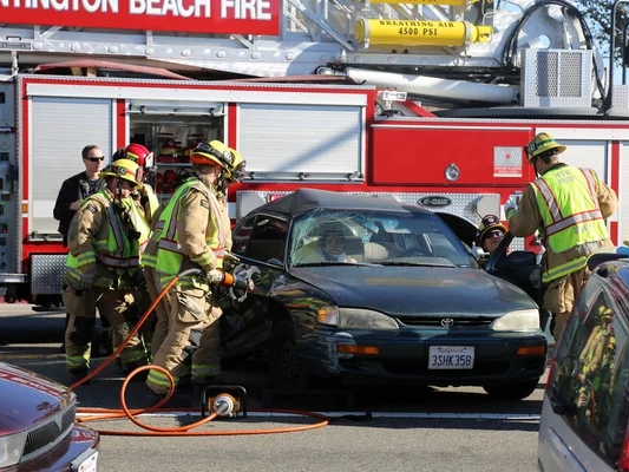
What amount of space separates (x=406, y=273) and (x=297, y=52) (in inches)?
323

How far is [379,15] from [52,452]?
14.8 m

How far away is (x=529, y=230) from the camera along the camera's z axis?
13511mm

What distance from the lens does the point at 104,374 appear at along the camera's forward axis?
1516 cm

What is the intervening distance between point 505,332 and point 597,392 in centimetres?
645

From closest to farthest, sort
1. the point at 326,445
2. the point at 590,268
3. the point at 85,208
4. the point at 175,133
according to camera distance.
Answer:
the point at 590,268 < the point at 326,445 < the point at 85,208 < the point at 175,133

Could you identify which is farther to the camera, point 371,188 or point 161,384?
point 371,188

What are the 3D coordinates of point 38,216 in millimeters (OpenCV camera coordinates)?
(-2568, -181, 17838)

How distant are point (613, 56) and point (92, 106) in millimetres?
5940

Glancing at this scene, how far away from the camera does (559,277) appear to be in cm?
1316

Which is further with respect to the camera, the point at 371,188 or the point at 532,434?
the point at 371,188

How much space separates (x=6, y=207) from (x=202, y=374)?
17.6 ft

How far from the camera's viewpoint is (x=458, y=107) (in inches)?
863

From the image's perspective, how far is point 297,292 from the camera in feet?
41.3

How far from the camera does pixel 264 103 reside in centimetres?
1879

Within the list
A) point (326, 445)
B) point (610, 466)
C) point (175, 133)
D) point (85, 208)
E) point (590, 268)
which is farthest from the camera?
point (175, 133)

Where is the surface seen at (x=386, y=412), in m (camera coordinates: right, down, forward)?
(0.47, 1.16, 12.57)

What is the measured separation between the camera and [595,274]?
6.51 metres

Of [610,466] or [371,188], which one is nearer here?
[610,466]

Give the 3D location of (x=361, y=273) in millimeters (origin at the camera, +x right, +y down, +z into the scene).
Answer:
(322, 254, 13099)

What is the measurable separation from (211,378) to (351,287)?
148 centimetres

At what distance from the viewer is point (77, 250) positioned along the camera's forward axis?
14.2m

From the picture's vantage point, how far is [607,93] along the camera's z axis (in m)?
21.5
